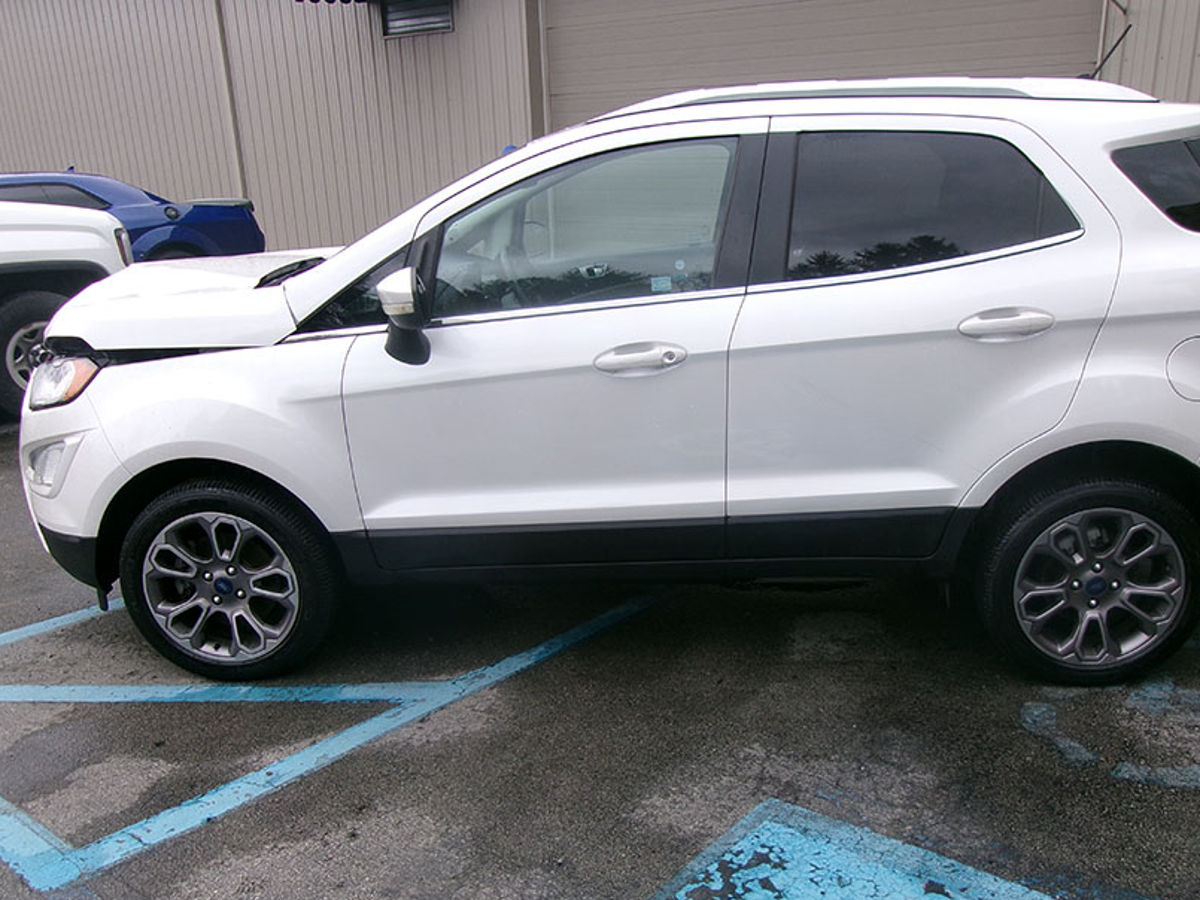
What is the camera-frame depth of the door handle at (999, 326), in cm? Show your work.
Edge pixels: (956, 329), (1055, 320)
Physical span across the line of sight ≈ 25.6 cm
Span in pixels = √((1055 − 956)² + (329 − 320)²) = 99 px
Focal length ≈ 1160 px
Depth = focal length × physical span ÷ span in pixels = 1160 × 25.6 ÷ 99 = 300.0 cm
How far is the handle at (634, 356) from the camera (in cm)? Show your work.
Edge pixels: (593, 362), (687, 353)
Physical span across the line of sight ≈ 25.2 cm
Span in pixels = √((687 − 593)² + (362 − 353)²) = 94 px
Depth = focal length × physical span ÷ span in pixels = 1160 × 25.2 ÷ 94 = 311.0 cm
